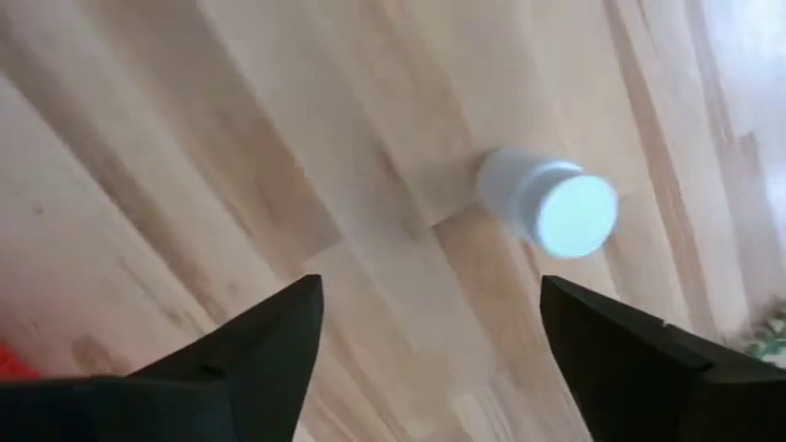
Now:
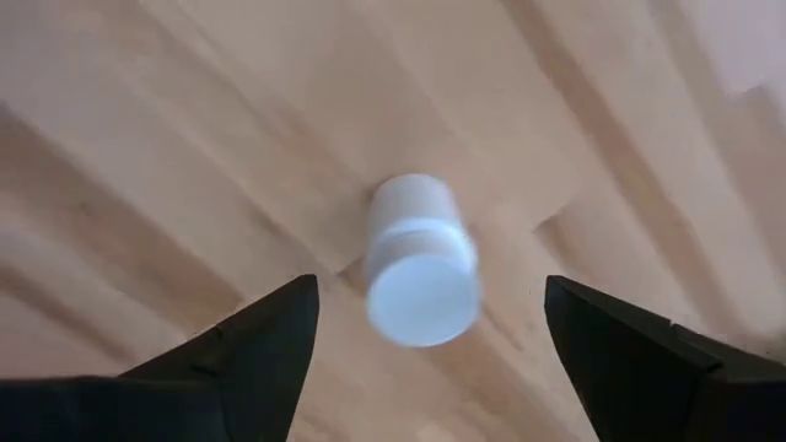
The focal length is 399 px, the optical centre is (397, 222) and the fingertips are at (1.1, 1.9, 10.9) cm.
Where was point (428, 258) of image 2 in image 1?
[591, 179]
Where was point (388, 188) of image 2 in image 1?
[503, 152]
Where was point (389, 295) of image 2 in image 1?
[557, 212]
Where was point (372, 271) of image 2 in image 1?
[531, 197]
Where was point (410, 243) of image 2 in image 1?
[568, 171]
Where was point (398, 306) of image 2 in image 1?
[564, 222]
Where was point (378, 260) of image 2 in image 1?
[539, 186]
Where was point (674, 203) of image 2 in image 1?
[688, 214]
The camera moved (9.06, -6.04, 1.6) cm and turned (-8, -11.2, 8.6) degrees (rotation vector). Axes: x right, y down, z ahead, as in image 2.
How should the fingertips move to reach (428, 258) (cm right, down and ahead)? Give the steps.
Same point in image 1: (591, 179)
Lens distortion: small
Without the rotation = (591, 179) rotated by (8, 11.2, -8.6) degrees = (693, 72)
Shift in x = 693 - 428 = 265 px
Pixels from centre = 693 - 397 = 296 px
Depth = (focal length · move right - pixels from centre · move ahead) / shift = (399 · 9.06 - 296 · 1.6) / 265 = (3614.94 - 473.6) / 265 = 3141.34 / 265 = 11.9 cm
Right of the camera = (x - centre x) · depth / focal length = (428 - 397) · 11.9 / 399 = 0.9 cm
Down from the camera = (y - centre y) · depth / focal length = (258 - 222) · 11.9 / 399 = 1.1 cm
Offset = (right, down, depth) - fingertips = (0.9, 1.1, 11.9) - (1.1, 1.9, 10.9) = (-0.2, -0.8, 1.0) cm
If I closed now, would that point be between the fingertips? maybe
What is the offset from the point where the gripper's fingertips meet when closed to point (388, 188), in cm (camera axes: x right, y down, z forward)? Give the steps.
Same point in image 1: (503, 152)
Lens distortion: small
Without the rotation = (503, 152) rotated by (8, 11.2, -8.6) degrees = (580, 62)
Shift in x = 580 - 388 = 192 px
Pixels from centre = 580 - 397 = 183 px
Depth = (focal length · move right - pixels from centre · move ahead) / shift = (399 · 9.06 - 183 · 1.6) / 192 = (3614.94 - 292.8) / 192 = 3322.14 / 192 = 17.3 cm
Right of the camera = (x - centre x) · depth / focal length = (388 - 397) · 17.3 / 399 = -0.4 cm
Down from the camera = (y - centre y) · depth / focal length = (188 - 222) · 17.3 / 399 = -1.5 cm
Offset = (right, down, depth) - fingertips = (-0.4, -1.5, 17.3) - (1.1, 1.9, 10.9) = (-1.5, -3.4, 6.4) cm
If I closed now, would that point be between the fingertips? no
